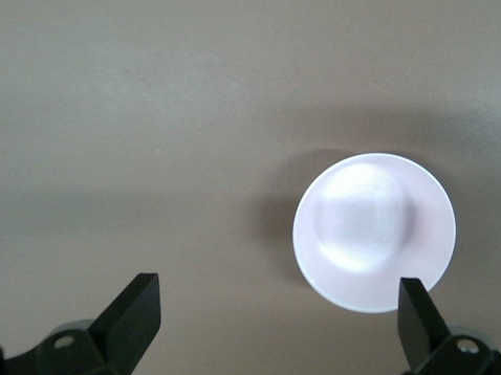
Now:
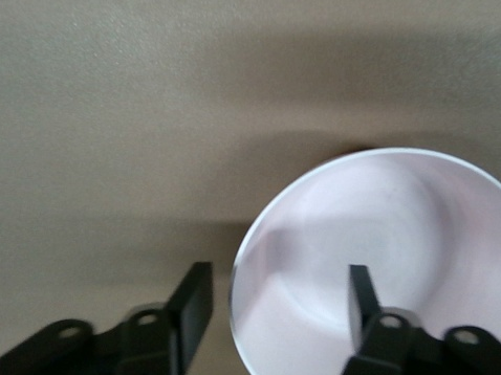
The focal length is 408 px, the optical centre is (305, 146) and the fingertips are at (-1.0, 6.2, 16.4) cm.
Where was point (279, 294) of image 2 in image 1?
[314, 240]
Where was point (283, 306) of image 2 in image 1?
[316, 247]
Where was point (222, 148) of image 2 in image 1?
[284, 157]
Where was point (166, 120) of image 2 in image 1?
[255, 142]
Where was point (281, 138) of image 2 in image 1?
[316, 152]
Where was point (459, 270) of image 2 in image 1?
[417, 230]
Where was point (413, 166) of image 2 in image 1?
[389, 168]
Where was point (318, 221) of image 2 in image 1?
[336, 200]
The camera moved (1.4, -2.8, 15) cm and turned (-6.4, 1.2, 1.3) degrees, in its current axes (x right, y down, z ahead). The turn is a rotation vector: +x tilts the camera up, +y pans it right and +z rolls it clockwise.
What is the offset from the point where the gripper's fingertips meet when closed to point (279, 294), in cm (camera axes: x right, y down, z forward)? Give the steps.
In image 1: (314, 240)
Lens distortion: small
With the camera's turn undone = (314, 240) rotated by (6.4, -1.2, -1.3) degrees = (307, 193)
Parallax in y = 193 - 294 = -101 px
Pixels from centre = 193 - 146 = 47 px
Depth = (focal length * move down - pixels from centre * move ahead) / parallax = (408 * (-2.8) - 47 * 15) / (-101) = (-1142.4 - 705) / (-101) = -1847.4 / (-101) = 18.3 cm
Right of the camera = (x - centre x) * depth / focal length = (279 - 305) * 18.3 / 408 = -1.2 cm
Down from the camera = (y - centre y) * depth / focal length = (294 - 146) * 18.3 / 408 = 6.6 cm
From the fingertips = (right, down, depth) - fingertips = (-1.2, 6.6, 18.3) - (-1.0, 6.2, 16.4) = (-0.2, 0.4, 1.9) cm
Between the fingers? no
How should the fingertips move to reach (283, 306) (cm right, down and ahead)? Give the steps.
In image 1: (316, 247)
Lens distortion: small
With the camera's turn undone = (316, 247) rotated by (6.4, -1.2, -1.3) degrees = (309, 200)
Parallax in y = 200 - 306 = -106 px
Pixels from centre = 200 - 146 = 54 px
Depth = (focal length * move down - pixels from centre * move ahead) / parallax = (408 * (-2.8) - 54 * 15) / (-106) = (-1142.4 - 810) / (-106) = -1952.4 / (-106) = 18.4 cm
Right of the camera = (x - centre x) * depth / focal length = (283 - 305) * 18.4 / 408 = -1.0 cm
Down from the camera = (y - centre y) * depth / focal length = (306 - 146) * 18.4 / 408 = 7.2 cm
From the fingertips = (right, down, depth) - fingertips = (-1.0, 7.2, 18.4) - (-1.0, 6.2, 16.4) = (0.0, 1.0, 2.0) cm
Between the fingers? no
